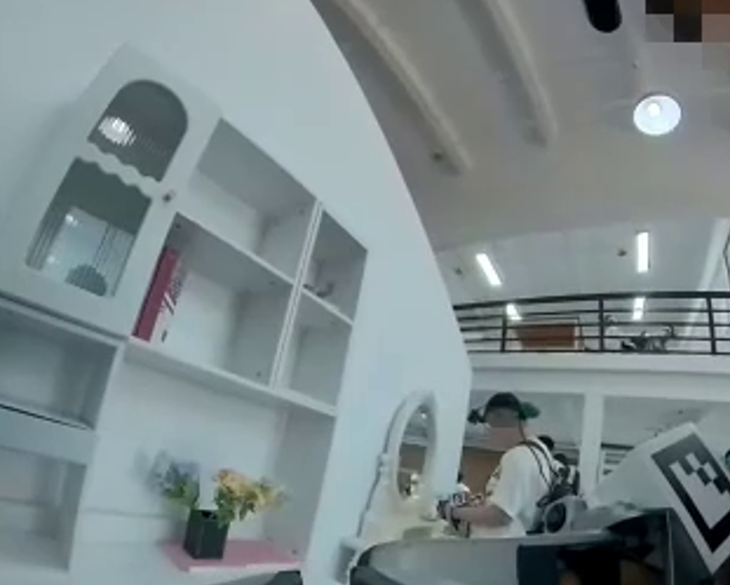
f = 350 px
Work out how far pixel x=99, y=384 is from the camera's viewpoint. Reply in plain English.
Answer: Pixel x=99, y=384 has a depth from the camera of 0.61 m.
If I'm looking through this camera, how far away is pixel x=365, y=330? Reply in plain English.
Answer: The depth of pixel x=365, y=330 is 1.71 m.
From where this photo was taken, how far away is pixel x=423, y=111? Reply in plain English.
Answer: The camera sees pixel x=423, y=111 at a depth of 5.06 m.
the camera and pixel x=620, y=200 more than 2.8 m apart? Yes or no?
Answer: Yes.
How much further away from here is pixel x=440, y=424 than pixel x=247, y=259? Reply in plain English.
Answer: With pixel x=247, y=259 set to zero depth, pixel x=440, y=424 sits at 1.30 m.
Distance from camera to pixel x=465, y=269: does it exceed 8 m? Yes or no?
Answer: No.
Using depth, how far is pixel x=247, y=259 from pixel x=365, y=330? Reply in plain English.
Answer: The direct distance between pixel x=247, y=259 and pixel x=365, y=330 works out to 0.87 m.
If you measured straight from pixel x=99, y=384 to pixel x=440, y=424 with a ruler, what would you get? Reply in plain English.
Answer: A string stretched from pixel x=99, y=384 to pixel x=440, y=424 would measure 2.08 m.
